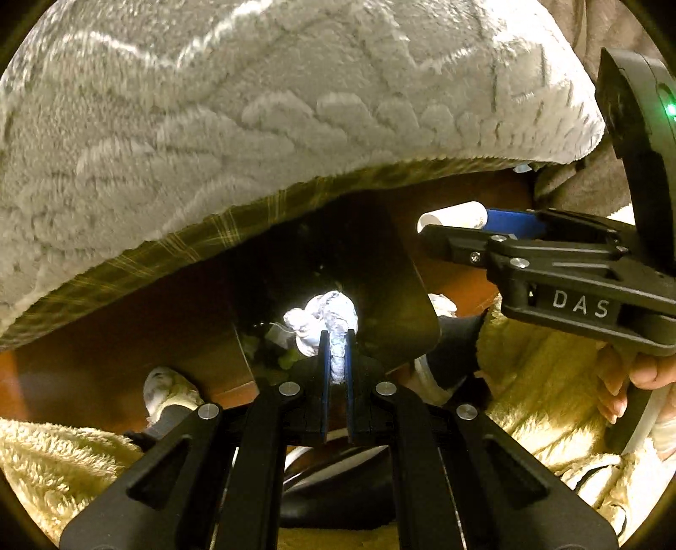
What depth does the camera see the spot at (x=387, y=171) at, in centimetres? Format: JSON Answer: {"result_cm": 19.7}
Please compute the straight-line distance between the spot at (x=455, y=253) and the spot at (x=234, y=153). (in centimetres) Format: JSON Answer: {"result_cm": 10.6}
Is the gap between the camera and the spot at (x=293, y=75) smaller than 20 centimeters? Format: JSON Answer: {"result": true}
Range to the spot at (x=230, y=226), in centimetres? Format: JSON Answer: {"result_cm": 16.7}
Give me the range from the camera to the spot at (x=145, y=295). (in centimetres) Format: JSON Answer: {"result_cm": 34.3}
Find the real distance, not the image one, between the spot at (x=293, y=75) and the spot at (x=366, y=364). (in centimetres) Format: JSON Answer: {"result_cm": 11.2}
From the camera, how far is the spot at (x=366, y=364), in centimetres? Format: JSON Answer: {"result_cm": 9.3}
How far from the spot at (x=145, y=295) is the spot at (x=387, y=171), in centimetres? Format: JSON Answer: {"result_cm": 40.6}
